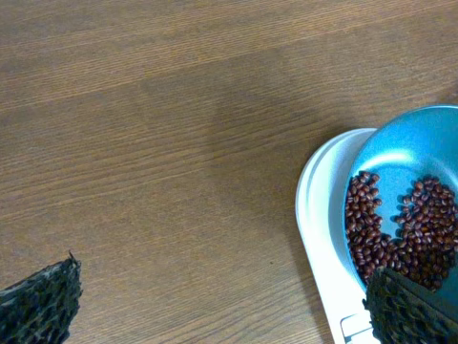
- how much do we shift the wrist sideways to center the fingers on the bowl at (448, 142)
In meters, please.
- The side offset from the fingertips to the bowl at (448, 142) works out to 0.187 m to the right.
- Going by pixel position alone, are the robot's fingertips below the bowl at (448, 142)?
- Yes.
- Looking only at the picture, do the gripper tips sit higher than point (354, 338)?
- Yes.
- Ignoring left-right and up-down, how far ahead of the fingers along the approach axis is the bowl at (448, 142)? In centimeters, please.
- In the gripper's forward direction, the gap from the tips to the bowl at (448, 142) measures 17.5 cm.
